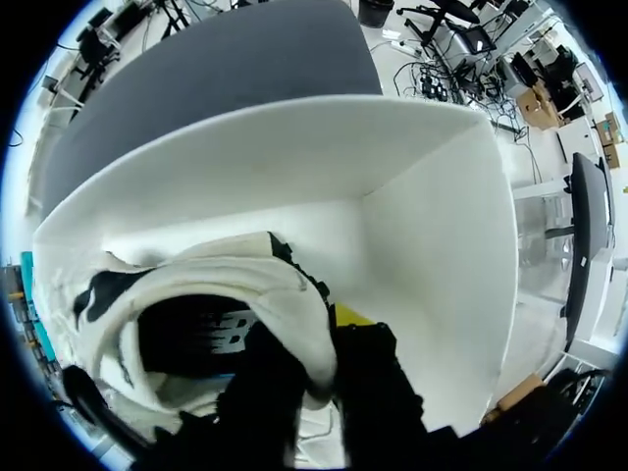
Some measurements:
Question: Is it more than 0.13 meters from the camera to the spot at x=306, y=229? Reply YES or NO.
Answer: YES.

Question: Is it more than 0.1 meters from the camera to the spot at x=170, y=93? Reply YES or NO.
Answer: YES.

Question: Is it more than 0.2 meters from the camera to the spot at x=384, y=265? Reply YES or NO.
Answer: NO.

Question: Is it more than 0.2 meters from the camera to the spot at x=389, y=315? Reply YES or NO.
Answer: NO.

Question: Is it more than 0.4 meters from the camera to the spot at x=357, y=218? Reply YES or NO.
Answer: NO.

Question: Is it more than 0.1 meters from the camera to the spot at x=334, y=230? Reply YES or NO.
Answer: YES.

